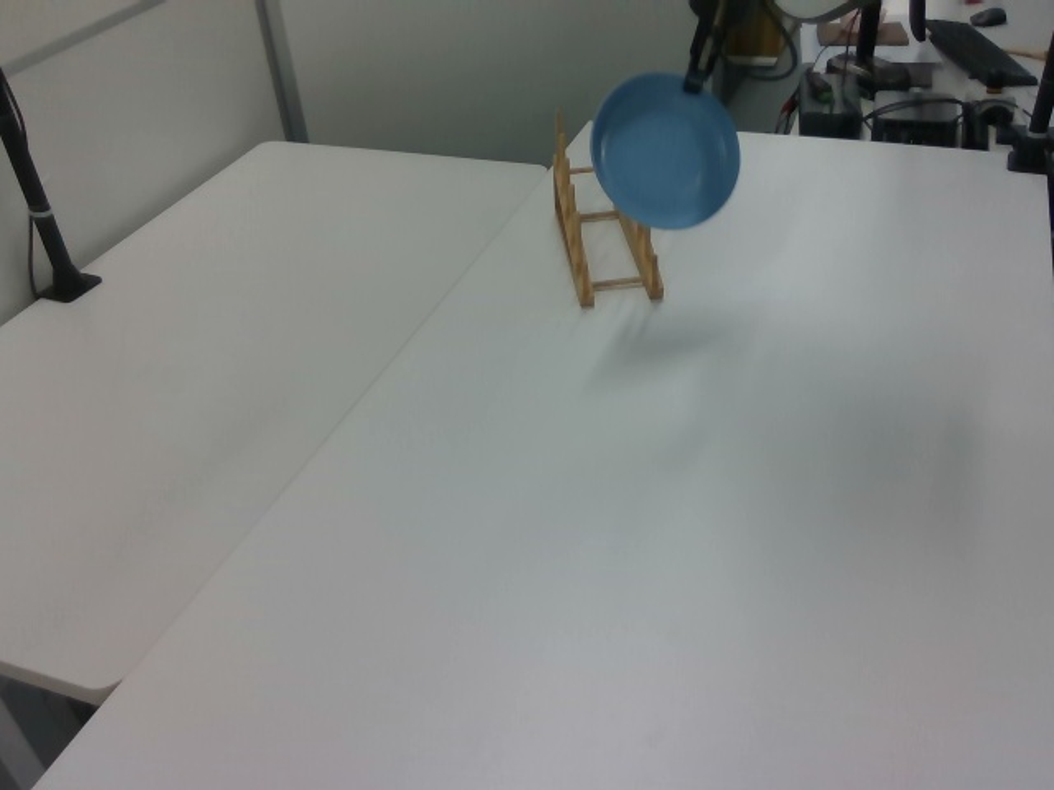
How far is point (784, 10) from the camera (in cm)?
96.4
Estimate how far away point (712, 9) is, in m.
1.105
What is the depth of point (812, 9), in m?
0.944
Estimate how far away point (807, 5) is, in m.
0.942
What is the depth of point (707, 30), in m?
1.129
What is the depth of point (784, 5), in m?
0.955
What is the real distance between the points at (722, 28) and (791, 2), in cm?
18.4
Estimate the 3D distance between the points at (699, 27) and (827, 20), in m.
0.218
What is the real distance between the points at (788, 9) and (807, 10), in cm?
1.9
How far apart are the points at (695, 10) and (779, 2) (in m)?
0.183
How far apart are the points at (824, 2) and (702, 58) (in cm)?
22.4
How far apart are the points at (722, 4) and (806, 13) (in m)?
0.164
